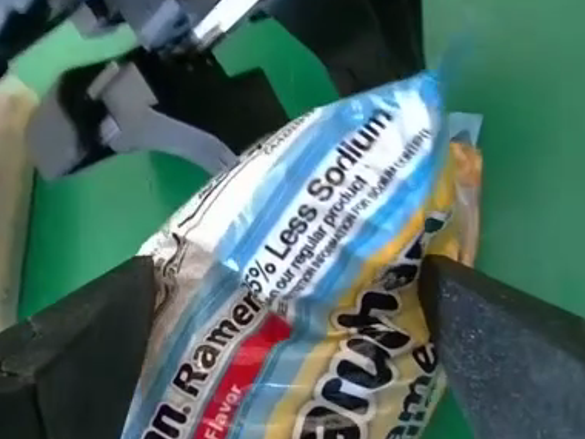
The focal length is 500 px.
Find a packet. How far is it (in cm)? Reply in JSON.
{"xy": [293, 378], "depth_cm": 10.0}
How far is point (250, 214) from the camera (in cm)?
10.2
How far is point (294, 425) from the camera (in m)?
0.10
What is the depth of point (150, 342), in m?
0.10
